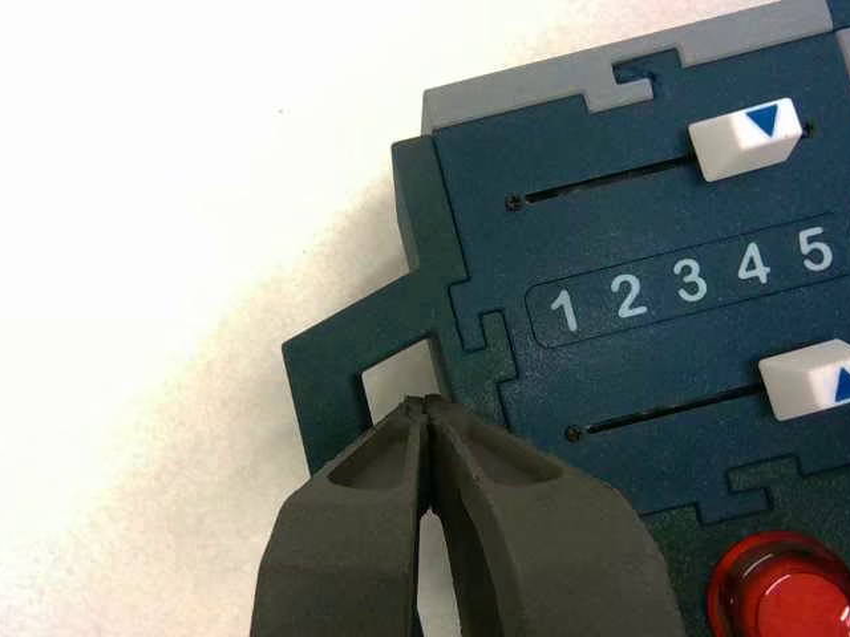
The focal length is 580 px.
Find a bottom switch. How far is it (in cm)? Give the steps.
Pixel: (820, 377)
Edge pixels: (812, 346), (829, 408)
Span in the image = sqrt((829 - 812)^2 + (408 - 346)^2) = 64 px
Real span: about 1.4 cm
Distance = focal length * real span / span in the image = 580 * 1.4 / 64 = 12.7 cm
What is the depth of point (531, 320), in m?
0.136
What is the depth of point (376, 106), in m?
0.220
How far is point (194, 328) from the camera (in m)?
0.219
